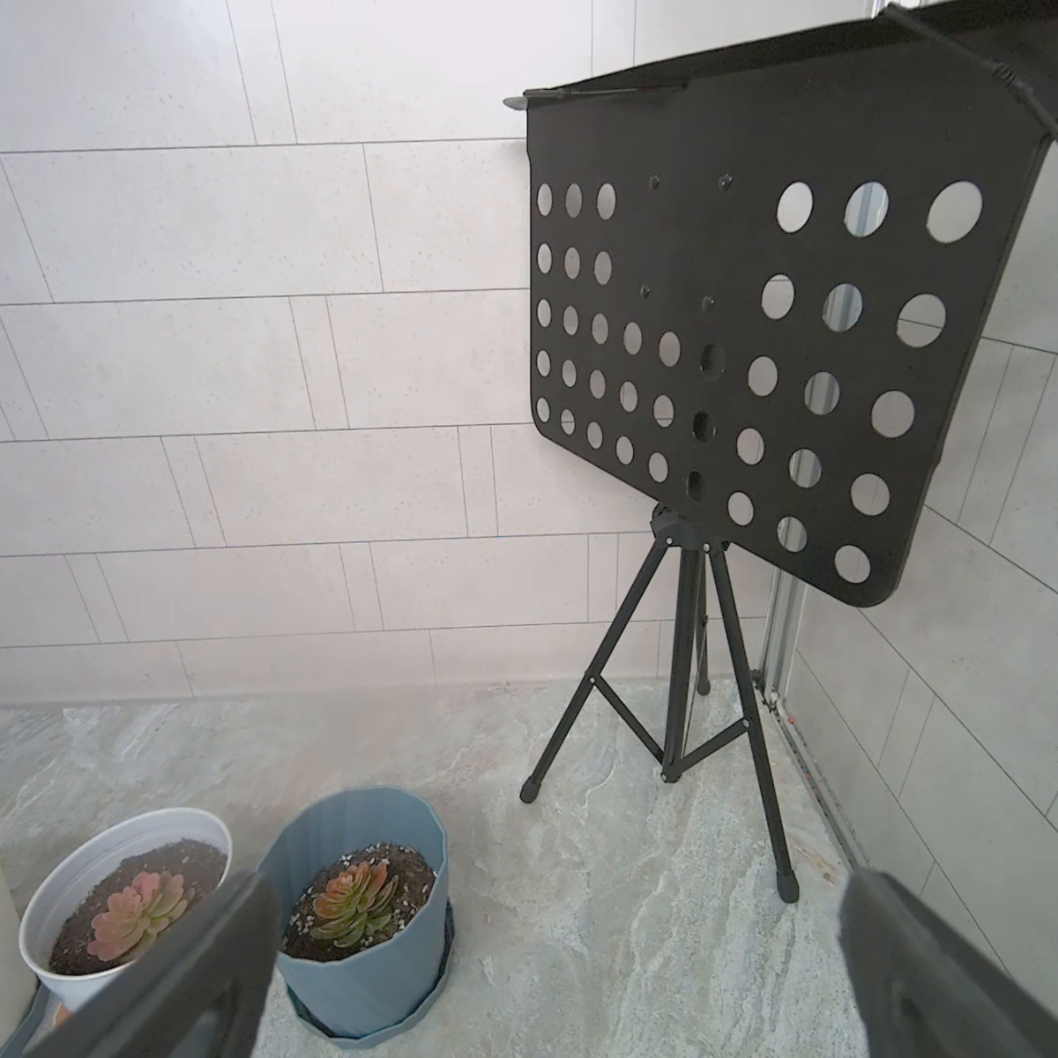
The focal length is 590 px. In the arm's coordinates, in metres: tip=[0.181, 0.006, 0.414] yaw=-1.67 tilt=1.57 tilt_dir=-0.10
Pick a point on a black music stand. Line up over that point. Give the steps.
Black music stand: at (783, 192)
Going straight down, the gripper lands: below the picture
Error right in the picture: about 0.131 m
Error up in the picture: about 0.328 m
Picture right, in the arm's axes = (cos(yaw), sin(yaw)) = (cos(-1.67), sin(-1.67)) = (-0.099, -0.995)
Picture up, in the arm's axes = (-sin(yaw), cos(yaw)) = (0.995, -0.099)
Move = error right * picture right + error up * picture up = 0.131 * (-0.099, -0.995) + 0.328 * (0.995, -0.099) = (0.313, -0.163) m
Target = tip + move = (0.181, 0.006) + (0.313, -0.163) = (0.494, -0.157) m
Length of the move = sqrt(0.313^2 + (-0.163)^2) = 0.353 m
Lined up before moving (within 0.02 m)? 0.353 >= 0.02, so no
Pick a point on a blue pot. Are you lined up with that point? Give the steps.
Blue pot: at (360, 994)
Going straight down, the gripper lands: below the picture
Error right in the picture: about -0.147 m
Error up in the picture: about 0.176 m
Picture right, in the arm's axes = (cos(yaw), sin(yaw)) = (cos(-1.67), sin(-1.67)) = (-0.099, -0.995)
Picture up, in the arm's axes = (-sin(yaw), cos(yaw)) = (0.995, -0.099)
Move = error right * picture right + error up * picture up = -0.147 * (-0.099, -0.995) + 0.176 * (0.995, -0.099) = (0.190, 0.129) m
Target = tip + move = (0.181, 0.006) + (0.190, 0.129) = (0.371, 0.135) m
Length of the move = sqrt(0.190^2 + 0.129^2) = 0.230 m
Lined up (within 0.02 m)? 0.230 >= 0.02, so no
